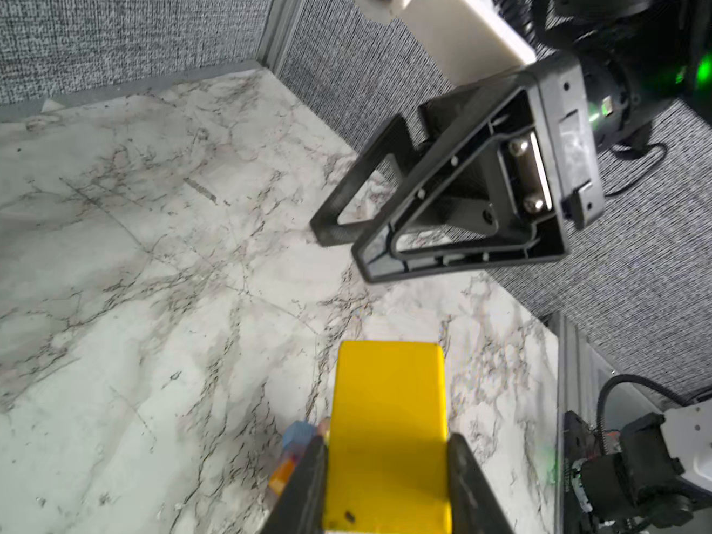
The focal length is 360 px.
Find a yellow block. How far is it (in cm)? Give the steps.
Location: (387, 434)
Edges: (329, 434), (446, 442)
Size in the image = √((446 − 329)² + (442 − 434)²) = 117 px
True size ≈ 2.9 cm
Distance from the camera = focal length × true size / size in the image = 360 × 2.9 / 117 = 8.9 cm
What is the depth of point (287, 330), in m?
0.381
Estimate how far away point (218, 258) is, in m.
0.385
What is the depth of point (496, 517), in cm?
6.7
